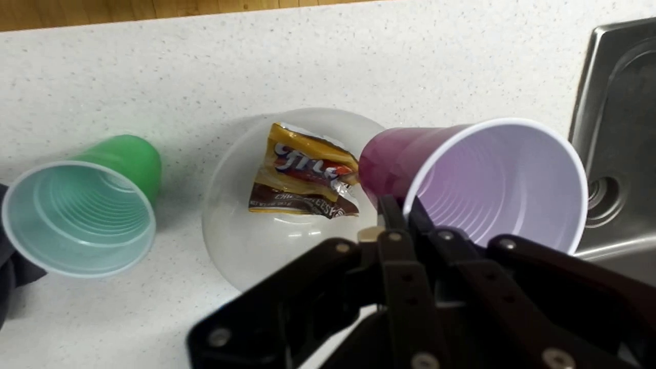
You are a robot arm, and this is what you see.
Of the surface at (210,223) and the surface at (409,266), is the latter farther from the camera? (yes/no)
no

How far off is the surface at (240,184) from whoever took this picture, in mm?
374 mm

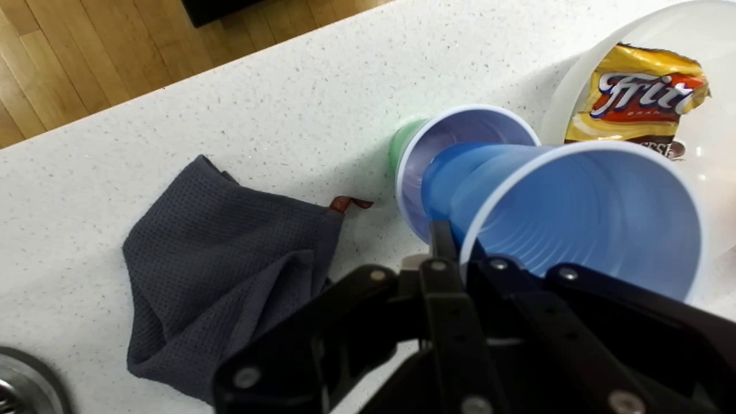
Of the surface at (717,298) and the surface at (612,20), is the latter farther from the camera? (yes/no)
no

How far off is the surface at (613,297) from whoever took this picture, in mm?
109 mm

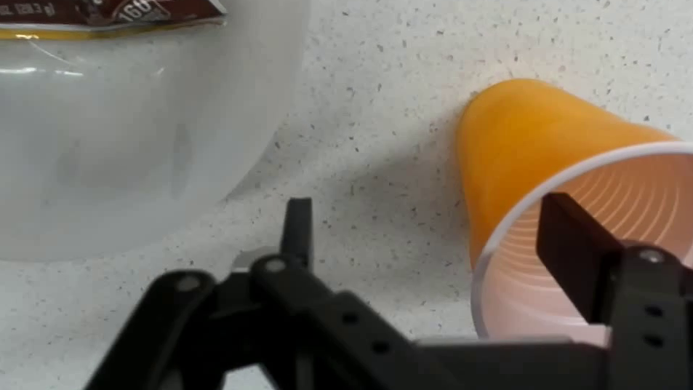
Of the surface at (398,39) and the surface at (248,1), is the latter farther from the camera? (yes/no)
no

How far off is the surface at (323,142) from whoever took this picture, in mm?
265 mm

